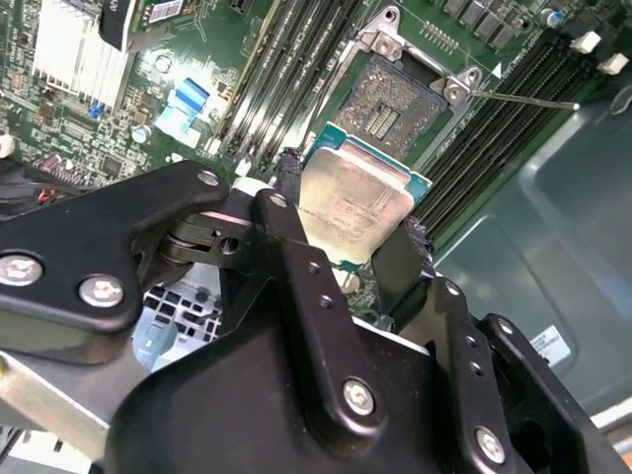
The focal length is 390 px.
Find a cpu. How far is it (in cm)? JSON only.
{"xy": [355, 206], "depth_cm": 14.5}
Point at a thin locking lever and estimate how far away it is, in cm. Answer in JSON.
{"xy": [523, 99], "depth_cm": 20.9}
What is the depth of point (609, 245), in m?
0.171
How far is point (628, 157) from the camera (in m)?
0.184
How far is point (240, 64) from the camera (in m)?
0.213
